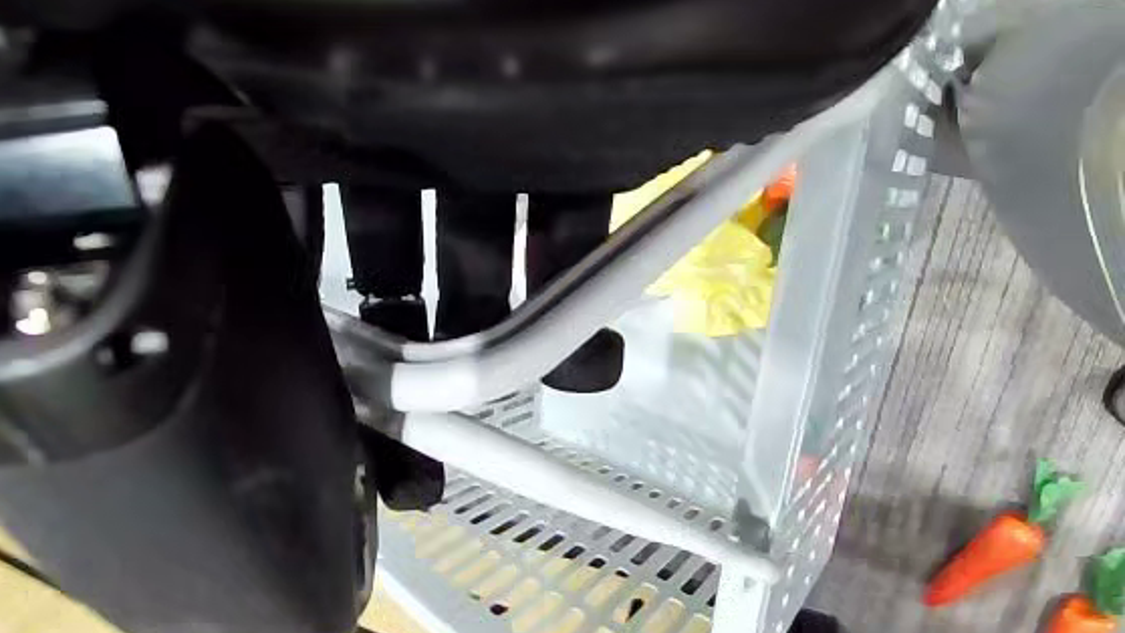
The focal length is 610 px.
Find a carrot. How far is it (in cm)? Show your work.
Position in the image: (1011, 541)
Edges: (984, 527), (1025, 563)
Size in the image = √((1025 − 984)² + (563 − 527)²) = 55 px
Actual size ≈ 5.9 cm
Distance = focal length × actual size ÷ size in the image = 610 × 5.9 ÷ 55 = 65.4 cm
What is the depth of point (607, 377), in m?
0.127
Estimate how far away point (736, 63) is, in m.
0.052
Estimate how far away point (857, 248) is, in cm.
15.4
